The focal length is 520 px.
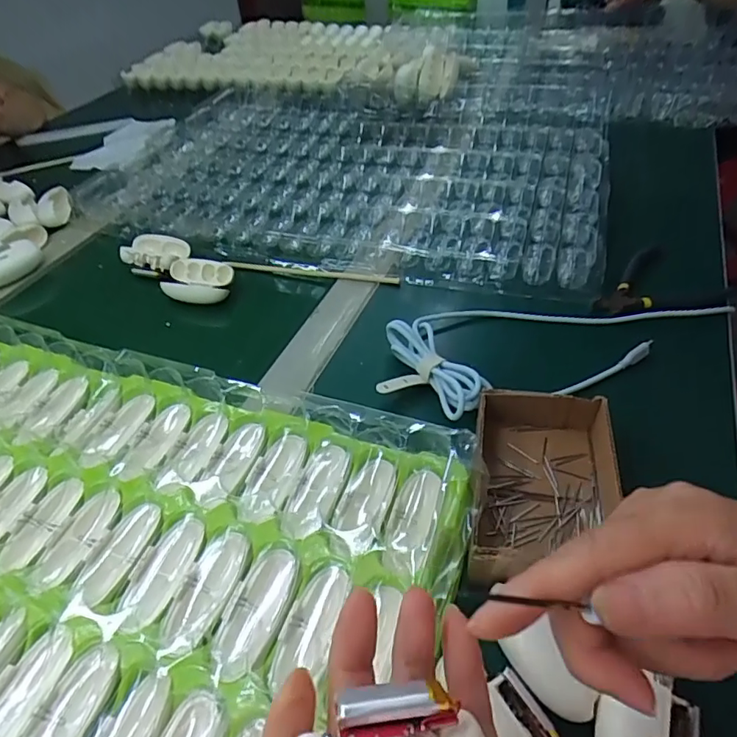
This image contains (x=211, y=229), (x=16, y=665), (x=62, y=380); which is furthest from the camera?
(x=211, y=229)

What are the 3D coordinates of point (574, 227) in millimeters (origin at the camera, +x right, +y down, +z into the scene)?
(211, -144, 531)

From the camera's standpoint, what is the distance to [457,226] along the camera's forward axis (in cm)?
55.3

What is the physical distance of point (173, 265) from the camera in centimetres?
51.0

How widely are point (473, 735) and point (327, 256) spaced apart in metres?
0.437

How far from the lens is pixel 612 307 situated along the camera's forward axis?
0.454 meters

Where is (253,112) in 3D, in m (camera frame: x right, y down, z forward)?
(-0.175, -0.390, 0.791)

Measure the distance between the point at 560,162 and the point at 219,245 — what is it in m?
0.406

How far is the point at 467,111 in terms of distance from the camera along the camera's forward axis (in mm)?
702

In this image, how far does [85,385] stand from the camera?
39.6cm

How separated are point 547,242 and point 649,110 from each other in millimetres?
287

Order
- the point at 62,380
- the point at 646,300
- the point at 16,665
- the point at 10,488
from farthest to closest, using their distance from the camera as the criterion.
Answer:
the point at 646,300 > the point at 62,380 > the point at 10,488 > the point at 16,665

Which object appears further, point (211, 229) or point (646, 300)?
point (211, 229)

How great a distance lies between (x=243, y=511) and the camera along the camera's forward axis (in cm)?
30.3

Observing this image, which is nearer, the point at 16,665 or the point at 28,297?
the point at 16,665

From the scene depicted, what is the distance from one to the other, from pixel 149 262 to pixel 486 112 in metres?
0.483

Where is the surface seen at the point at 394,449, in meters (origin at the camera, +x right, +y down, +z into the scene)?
(0.016, 0.050, 0.322)

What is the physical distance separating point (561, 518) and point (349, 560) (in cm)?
13.2

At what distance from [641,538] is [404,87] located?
676mm

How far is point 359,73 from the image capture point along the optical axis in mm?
694

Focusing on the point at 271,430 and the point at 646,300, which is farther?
the point at 646,300

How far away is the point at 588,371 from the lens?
458 mm

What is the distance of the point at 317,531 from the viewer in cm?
28.9
